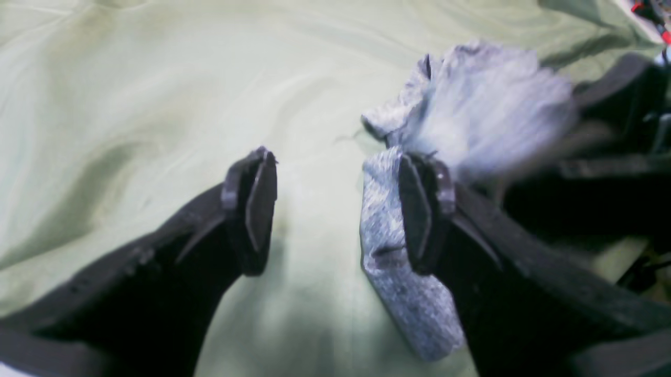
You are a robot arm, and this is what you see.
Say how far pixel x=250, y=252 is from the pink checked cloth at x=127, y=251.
I can't tell, because I don't see any pink checked cloth.
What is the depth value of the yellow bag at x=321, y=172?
I'd need a view that shows the yellow bag, and this one doesn't.
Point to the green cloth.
x=158, y=105
